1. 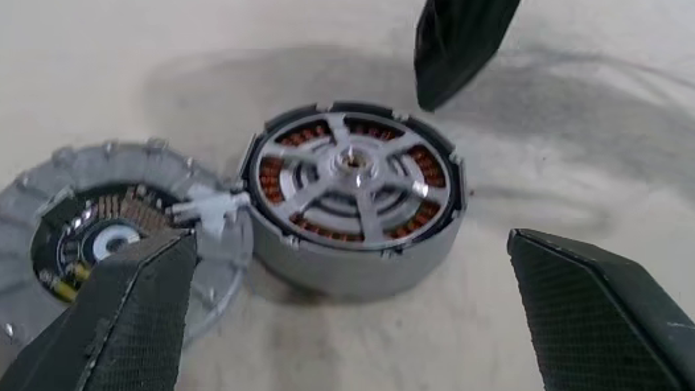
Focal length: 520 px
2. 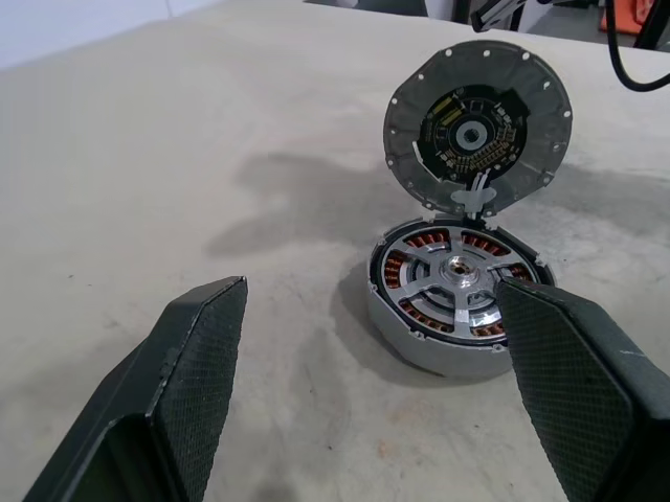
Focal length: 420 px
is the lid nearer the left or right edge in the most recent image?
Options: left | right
right
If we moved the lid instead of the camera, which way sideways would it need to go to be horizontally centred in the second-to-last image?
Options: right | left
right
